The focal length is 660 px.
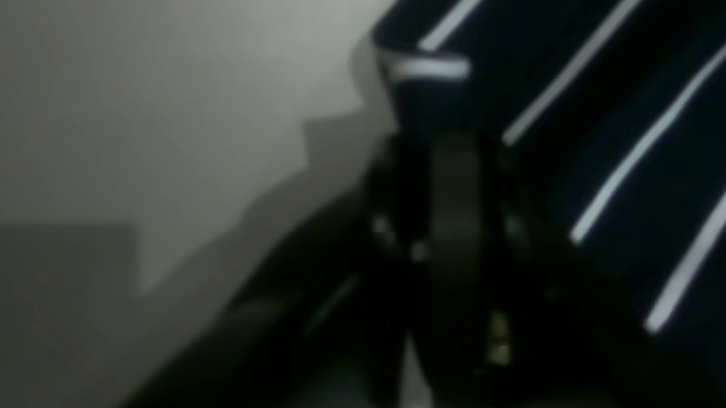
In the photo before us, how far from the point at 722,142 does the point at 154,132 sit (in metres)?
0.12

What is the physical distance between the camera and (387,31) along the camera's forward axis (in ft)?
0.43

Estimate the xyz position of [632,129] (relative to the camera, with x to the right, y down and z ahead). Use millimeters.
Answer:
(55, -15, 127)

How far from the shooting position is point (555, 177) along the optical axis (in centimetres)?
12.7

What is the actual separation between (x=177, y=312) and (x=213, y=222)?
20 millimetres

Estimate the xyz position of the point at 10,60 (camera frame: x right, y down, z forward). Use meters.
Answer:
(-0.072, -0.030, 0.144)

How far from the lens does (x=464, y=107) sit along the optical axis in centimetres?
12.6

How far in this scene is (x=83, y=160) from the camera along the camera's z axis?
141mm

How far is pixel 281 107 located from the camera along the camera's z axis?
0.451ft

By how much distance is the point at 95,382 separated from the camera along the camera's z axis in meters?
0.14

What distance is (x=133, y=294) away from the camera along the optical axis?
0.14 metres

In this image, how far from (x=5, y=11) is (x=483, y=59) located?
10.0 cm

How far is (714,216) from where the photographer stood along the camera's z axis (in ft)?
0.42

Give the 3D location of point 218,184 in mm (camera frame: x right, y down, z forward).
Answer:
(-29, -4, 138)

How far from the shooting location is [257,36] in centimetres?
13.9

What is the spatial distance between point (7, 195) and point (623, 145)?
0.13 meters

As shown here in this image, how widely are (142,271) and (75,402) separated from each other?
0.097 ft
